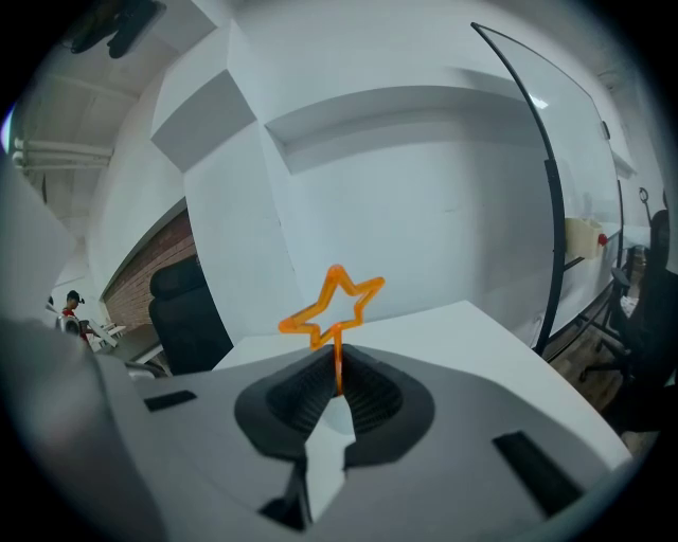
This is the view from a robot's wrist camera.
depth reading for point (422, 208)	54.4 centimeters
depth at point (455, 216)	53.2 centimeters
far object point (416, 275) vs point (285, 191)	Point (416, 275)
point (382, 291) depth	63.4 centimeters
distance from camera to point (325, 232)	61.0 centimeters
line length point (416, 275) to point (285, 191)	58.3 centimeters
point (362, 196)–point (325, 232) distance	19.6 centimeters
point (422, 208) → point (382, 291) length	36.1 centimeters
